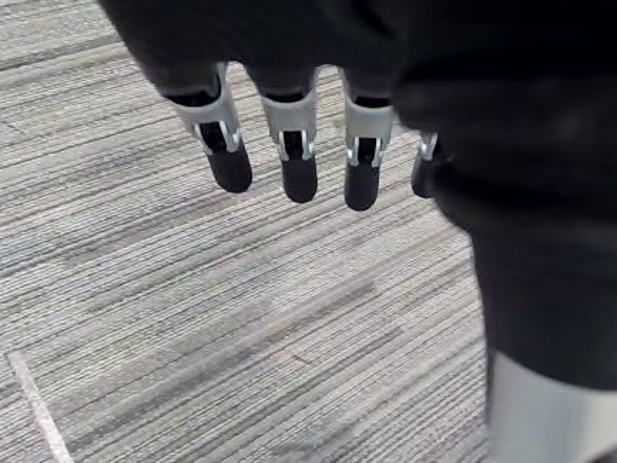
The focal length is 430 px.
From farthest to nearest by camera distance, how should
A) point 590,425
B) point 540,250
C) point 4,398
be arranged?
point 4,398 > point 590,425 > point 540,250

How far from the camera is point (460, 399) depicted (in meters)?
0.525

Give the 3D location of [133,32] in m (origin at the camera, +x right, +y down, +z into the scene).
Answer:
(-0.029, -0.033, 0.079)

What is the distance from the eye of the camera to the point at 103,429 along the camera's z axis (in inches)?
17.44

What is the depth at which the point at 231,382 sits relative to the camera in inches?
18.92

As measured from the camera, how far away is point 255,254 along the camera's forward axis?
53.8cm

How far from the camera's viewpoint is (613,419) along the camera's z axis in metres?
0.080

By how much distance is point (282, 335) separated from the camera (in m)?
0.509

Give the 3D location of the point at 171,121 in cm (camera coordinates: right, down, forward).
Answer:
(-17.0, -13.7, 57.8)

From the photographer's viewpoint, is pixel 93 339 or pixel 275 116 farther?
pixel 93 339

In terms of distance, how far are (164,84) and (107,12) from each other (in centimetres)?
3.0

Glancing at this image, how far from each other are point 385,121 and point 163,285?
41.2cm

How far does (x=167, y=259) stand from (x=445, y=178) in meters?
0.492

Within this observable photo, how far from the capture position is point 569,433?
0.278ft

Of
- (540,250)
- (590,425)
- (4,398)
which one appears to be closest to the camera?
(540,250)

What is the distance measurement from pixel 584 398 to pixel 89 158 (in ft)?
1.863

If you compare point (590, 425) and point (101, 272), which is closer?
point (590, 425)

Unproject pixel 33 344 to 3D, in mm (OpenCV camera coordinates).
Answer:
(-279, 116, 460)

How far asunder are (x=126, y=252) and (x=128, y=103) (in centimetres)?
19.4

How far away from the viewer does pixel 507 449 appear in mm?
99

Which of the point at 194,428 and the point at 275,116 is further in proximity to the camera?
the point at 194,428

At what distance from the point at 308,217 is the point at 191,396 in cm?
25.6

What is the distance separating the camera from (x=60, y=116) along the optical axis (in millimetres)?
553
